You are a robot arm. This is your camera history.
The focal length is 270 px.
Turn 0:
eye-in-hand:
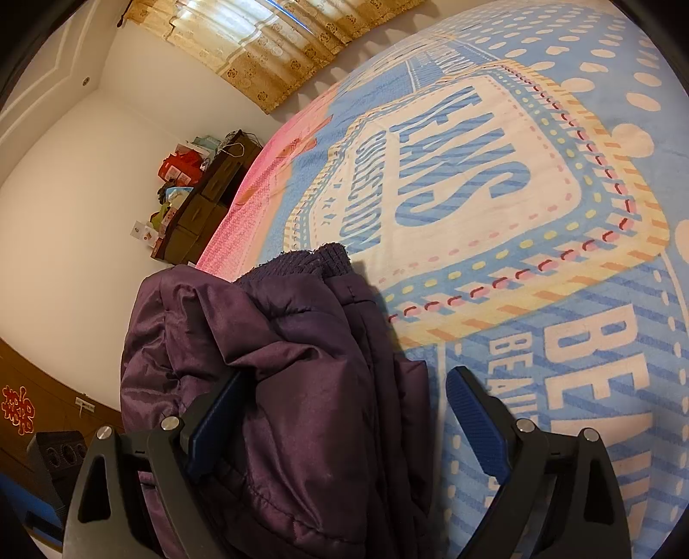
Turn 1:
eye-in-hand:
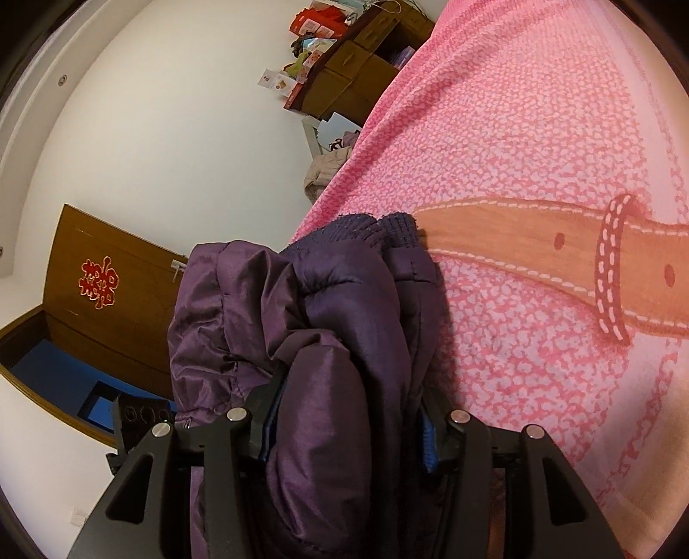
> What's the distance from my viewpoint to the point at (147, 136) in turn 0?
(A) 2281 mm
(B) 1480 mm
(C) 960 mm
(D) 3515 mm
(B)
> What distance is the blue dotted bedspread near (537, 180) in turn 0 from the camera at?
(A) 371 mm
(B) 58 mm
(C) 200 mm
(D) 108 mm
(D)
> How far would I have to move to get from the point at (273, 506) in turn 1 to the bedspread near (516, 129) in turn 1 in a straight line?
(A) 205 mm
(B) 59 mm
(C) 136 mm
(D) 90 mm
(A)
